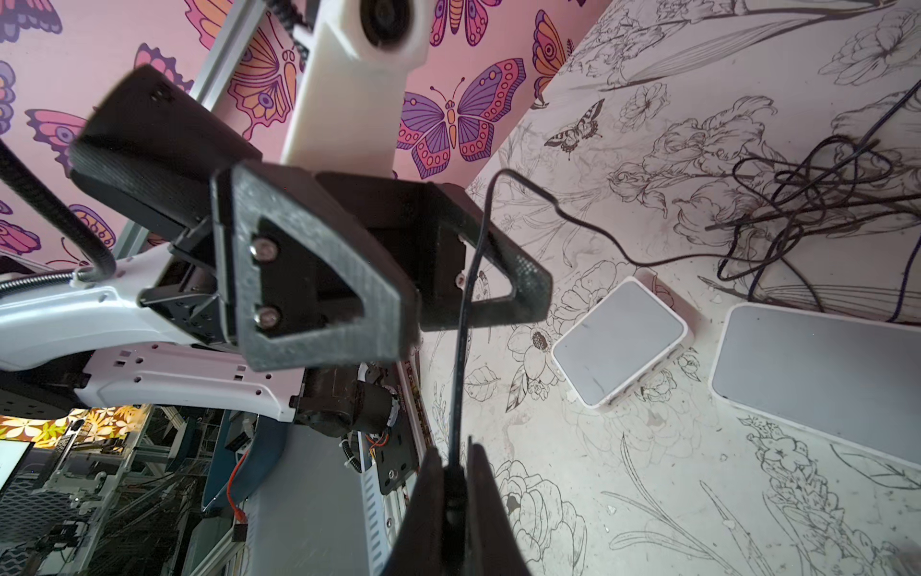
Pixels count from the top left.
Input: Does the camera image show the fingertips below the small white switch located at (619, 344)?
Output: Yes.
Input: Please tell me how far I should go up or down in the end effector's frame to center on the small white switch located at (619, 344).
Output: It's 86 mm down in the gripper's frame.
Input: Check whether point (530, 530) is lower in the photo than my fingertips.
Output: Yes.
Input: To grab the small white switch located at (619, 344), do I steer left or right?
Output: Right.
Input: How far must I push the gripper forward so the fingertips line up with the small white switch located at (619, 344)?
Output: Roughly 166 mm ahead of the tips.
